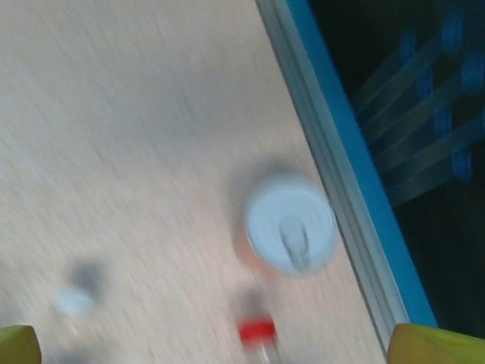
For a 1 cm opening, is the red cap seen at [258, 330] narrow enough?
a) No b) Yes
a

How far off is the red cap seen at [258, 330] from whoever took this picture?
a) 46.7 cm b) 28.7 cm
b

